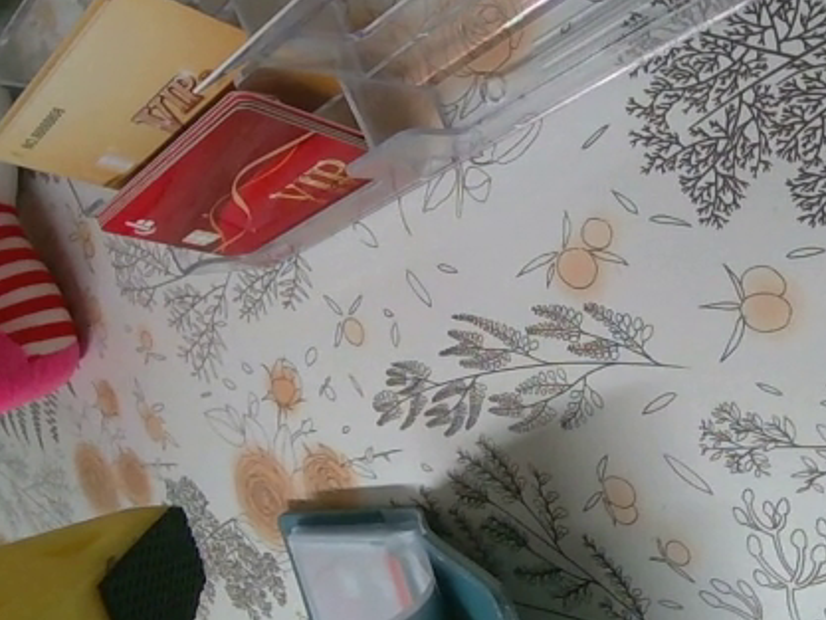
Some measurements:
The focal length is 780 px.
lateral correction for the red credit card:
Left.
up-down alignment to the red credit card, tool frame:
0.2 inches up.
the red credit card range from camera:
7.8 inches.
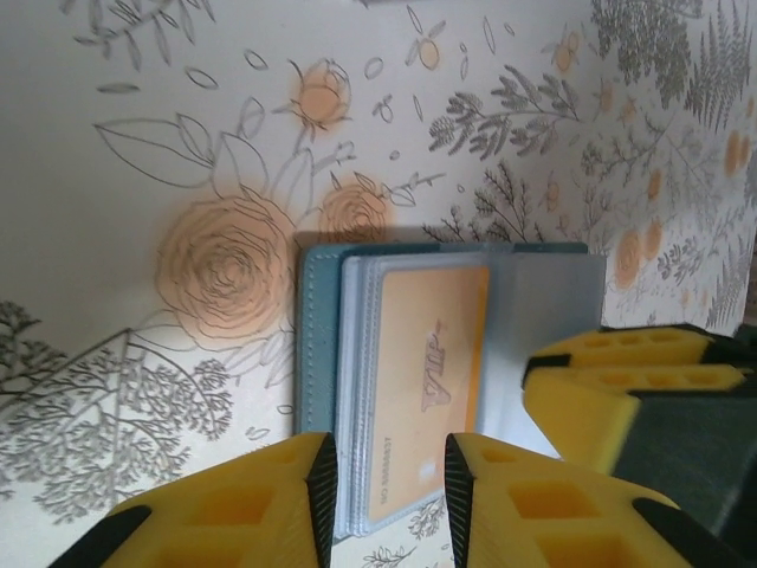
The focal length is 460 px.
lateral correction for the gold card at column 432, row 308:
Right.
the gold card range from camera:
6.2 inches.
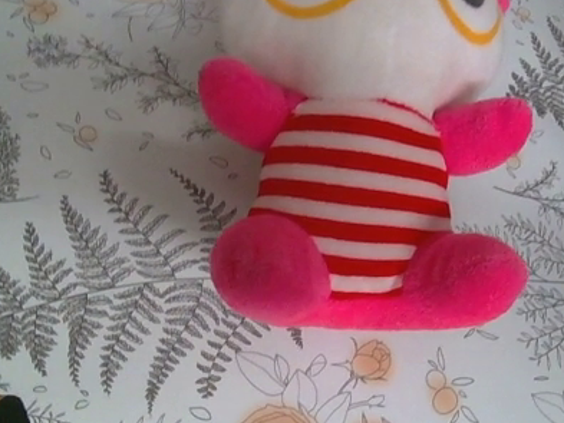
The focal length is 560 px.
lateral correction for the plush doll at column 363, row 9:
Right.
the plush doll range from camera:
7.9 inches.
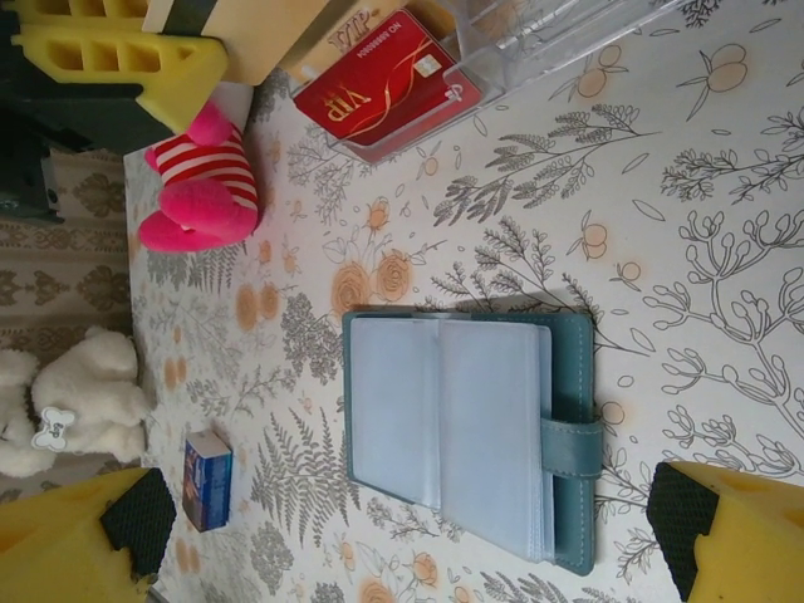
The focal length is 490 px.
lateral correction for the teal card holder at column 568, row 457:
Right.
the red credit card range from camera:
9.0 inches.
